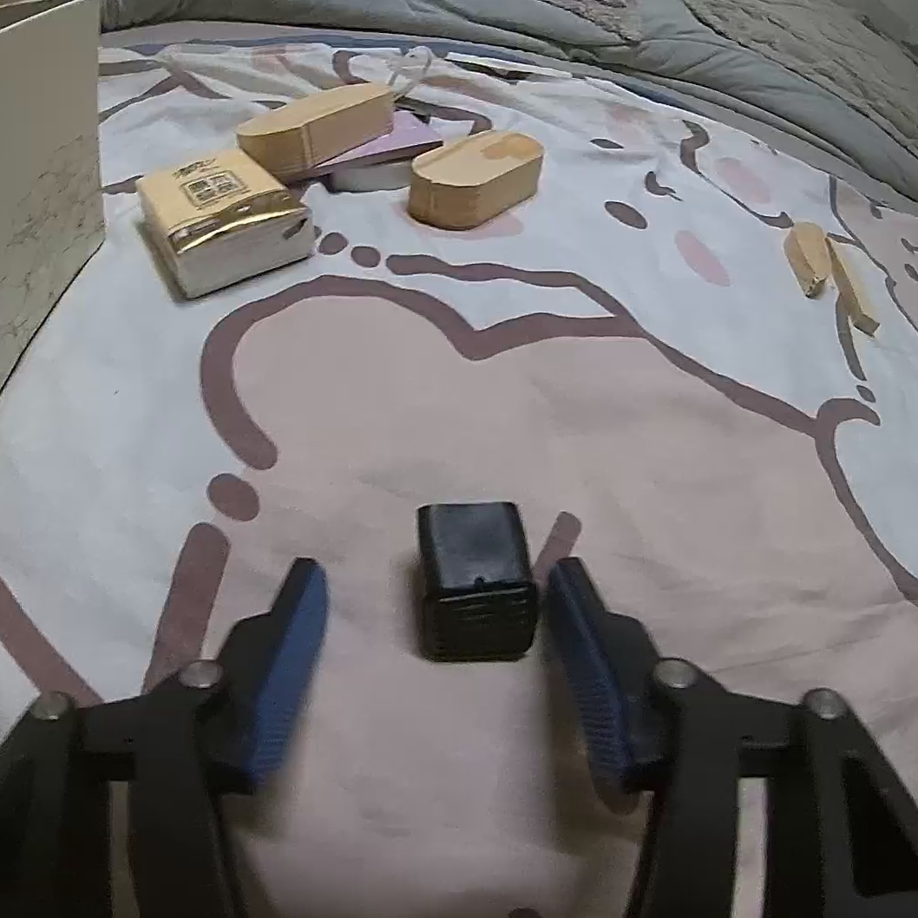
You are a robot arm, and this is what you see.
Q1. What's the actual width across the small black cube-shaped block?
A1. 24 mm

Q2. Of the small black cube-shaped block and the tissue pack, which is a longer way from the camera?
A2. the tissue pack

Q3. How far away does the bed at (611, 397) sit from the point where this was shot?
A3. 170 mm

